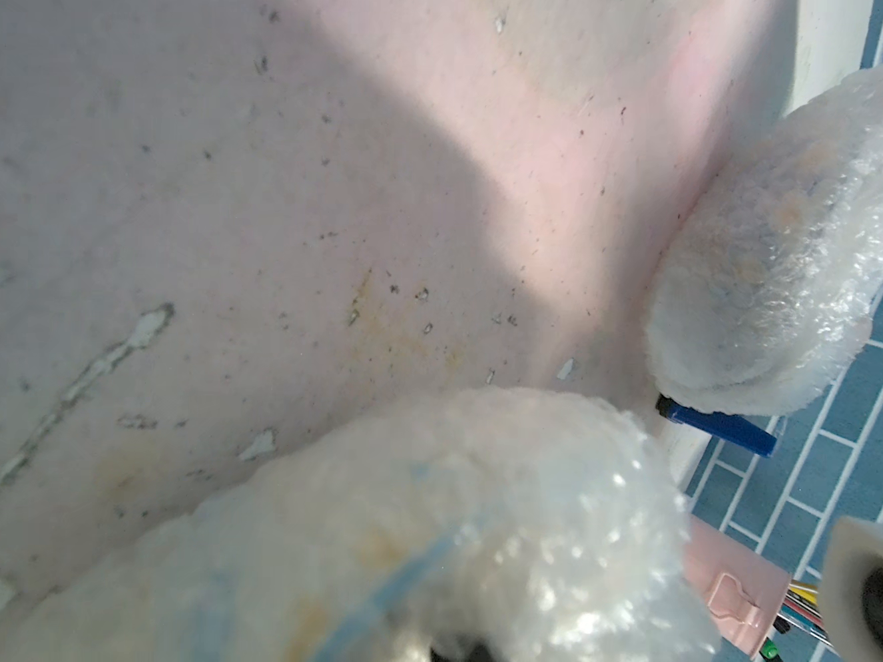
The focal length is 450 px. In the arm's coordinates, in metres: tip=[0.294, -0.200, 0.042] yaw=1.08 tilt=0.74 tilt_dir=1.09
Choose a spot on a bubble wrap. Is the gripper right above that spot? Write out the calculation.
Bubble wrap: at (818, 214)
Going straight down, the gripper lands at: (323, 457)
Gap right in the image ≈ 0.212 m
Gap up in the image ≈ 0.028 m
Image right, in the arm's axes = (cos(yaw), sin(yaw)) = (cos(1.08), sin(1.08)) = (0.471, 0.882)
Image up, in the arm's axes = (-sin(yaw), cos(yaw)) = (-0.882, 0.471)
Move = gap right × image right + gap up × image up = 0.212 × (0.471, 0.882) + 0.028 × (-0.882, 0.471) = (0.075, 0.200) m
Target = tip + move = (0.294, -0.200) + (0.075, 0.200) = (0.369, 0.000) m
Distance to move = √(0.075² + 0.200²) = 0.214 m
Lined up (within 0.02 m)? 0.214 ≥ 0.02, so no
